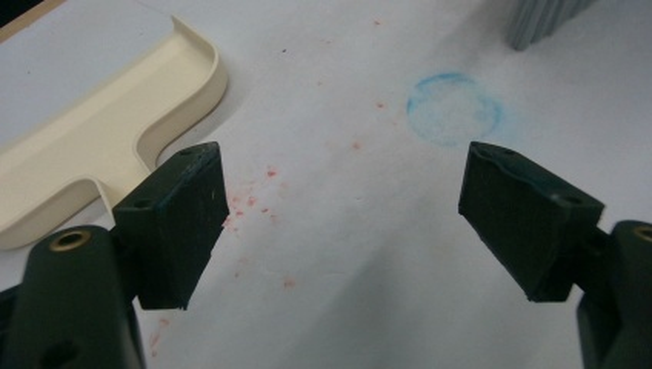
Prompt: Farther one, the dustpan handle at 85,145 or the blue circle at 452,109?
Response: the dustpan handle

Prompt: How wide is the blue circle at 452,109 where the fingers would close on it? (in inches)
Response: ~1.6 in

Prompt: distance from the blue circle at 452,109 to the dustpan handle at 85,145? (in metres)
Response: ~0.227 m

